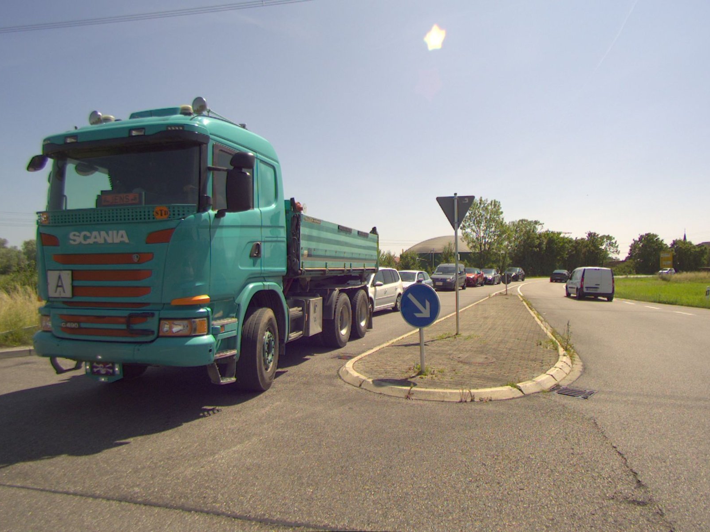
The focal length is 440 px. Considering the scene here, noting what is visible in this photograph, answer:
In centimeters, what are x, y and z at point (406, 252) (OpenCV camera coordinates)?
(629, -152, 5317)

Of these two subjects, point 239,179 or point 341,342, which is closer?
point 239,179

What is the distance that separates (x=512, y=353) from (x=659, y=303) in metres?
16.3

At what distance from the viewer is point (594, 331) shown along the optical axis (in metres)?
10.6

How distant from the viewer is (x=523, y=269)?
68.2m

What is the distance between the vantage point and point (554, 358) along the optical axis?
276 inches

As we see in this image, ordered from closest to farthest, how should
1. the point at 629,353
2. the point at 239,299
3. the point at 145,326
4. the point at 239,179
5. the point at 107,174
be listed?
the point at 145,326
the point at 239,179
the point at 239,299
the point at 107,174
the point at 629,353

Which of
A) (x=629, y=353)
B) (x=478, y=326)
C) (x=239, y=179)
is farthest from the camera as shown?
(x=478, y=326)

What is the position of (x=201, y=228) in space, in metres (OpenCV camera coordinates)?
(-1.64, -0.38, 4.64)

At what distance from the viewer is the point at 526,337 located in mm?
9045

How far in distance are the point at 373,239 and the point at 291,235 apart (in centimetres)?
484

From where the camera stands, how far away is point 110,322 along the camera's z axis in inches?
184

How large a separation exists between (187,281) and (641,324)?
12367 mm

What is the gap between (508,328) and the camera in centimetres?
1024

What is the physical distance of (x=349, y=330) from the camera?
390 inches

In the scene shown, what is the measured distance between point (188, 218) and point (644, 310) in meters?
17.0

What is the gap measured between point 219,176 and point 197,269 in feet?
3.79

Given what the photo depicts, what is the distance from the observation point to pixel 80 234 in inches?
188

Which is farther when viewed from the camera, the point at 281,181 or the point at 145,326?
the point at 281,181

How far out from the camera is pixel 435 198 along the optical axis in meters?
9.67

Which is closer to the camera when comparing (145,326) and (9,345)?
(145,326)

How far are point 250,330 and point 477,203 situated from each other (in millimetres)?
55768

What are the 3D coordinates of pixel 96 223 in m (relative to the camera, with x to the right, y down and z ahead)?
(-2.78, -0.44, 4.68)
